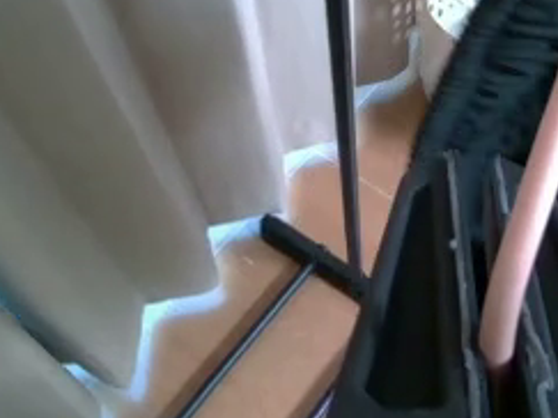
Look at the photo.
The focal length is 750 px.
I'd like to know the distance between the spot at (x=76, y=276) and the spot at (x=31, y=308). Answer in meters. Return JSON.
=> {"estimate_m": 0.076}
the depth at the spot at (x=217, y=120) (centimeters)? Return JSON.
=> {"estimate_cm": 101.7}
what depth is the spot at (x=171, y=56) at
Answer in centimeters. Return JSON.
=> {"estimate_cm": 86.5}
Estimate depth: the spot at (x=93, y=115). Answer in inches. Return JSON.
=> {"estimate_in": 33.3}
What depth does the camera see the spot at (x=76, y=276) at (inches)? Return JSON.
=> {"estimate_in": 38.8}
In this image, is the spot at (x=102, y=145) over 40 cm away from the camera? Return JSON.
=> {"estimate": true}
